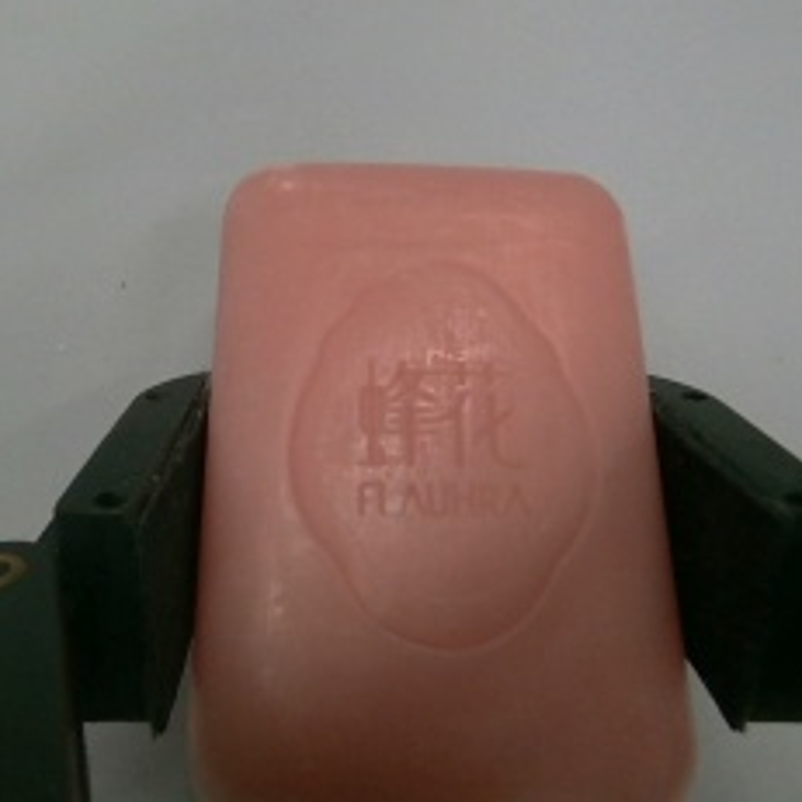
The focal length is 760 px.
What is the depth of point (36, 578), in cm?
6.3
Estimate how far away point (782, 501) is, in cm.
6.6
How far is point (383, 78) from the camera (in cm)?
13.4
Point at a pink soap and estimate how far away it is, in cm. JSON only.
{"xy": [442, 661], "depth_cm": 6.9}
